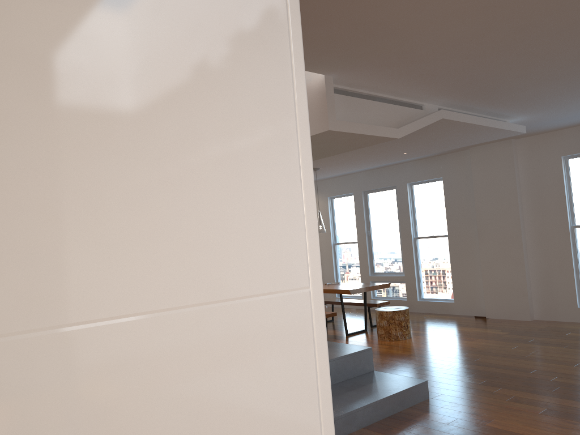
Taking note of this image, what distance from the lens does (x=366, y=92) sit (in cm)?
446

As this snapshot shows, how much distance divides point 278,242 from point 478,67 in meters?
3.80

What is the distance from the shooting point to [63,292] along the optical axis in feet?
2.02

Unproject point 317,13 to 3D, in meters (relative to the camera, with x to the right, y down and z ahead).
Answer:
(0.16, -1.17, 2.88)

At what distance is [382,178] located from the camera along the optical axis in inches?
376

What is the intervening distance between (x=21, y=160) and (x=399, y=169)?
29.5 feet

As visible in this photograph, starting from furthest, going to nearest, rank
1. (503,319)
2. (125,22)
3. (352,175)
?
(352,175) → (503,319) → (125,22)

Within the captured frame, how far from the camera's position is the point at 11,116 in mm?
594

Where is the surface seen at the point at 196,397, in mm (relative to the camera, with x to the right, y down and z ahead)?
(-133, 257, 715)

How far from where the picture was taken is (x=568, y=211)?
7.07 metres

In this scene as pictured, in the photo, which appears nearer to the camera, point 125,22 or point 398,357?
point 125,22

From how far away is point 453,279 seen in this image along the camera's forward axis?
845cm

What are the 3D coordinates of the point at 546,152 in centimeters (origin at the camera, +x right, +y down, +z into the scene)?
(370, -94, 725)

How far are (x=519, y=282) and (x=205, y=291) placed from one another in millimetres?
7655

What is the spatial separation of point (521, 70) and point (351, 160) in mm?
3178

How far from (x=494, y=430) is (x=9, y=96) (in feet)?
12.3

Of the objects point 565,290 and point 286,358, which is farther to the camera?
point 565,290

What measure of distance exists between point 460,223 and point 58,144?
8.30 meters

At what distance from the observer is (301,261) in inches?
34.1

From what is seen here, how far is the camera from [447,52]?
366cm

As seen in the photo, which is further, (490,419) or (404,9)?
(490,419)

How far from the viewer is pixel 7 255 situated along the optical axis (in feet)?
1.90

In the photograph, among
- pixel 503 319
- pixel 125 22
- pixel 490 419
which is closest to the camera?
pixel 125 22
